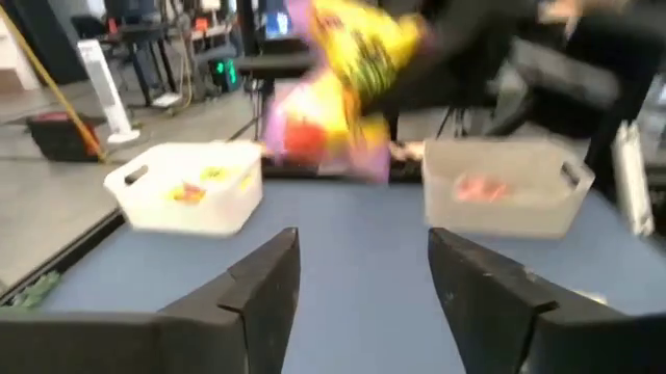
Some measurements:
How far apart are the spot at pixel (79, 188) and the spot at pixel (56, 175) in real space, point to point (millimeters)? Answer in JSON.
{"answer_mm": 449}
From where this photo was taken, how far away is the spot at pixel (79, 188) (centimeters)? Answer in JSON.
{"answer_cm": 244.4}
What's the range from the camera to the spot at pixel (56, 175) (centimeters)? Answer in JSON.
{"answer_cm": 268.0}
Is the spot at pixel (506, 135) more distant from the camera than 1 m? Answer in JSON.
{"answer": false}
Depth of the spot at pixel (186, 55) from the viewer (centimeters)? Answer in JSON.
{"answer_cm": 408.5}
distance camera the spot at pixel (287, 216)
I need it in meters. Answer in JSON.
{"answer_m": 0.506}
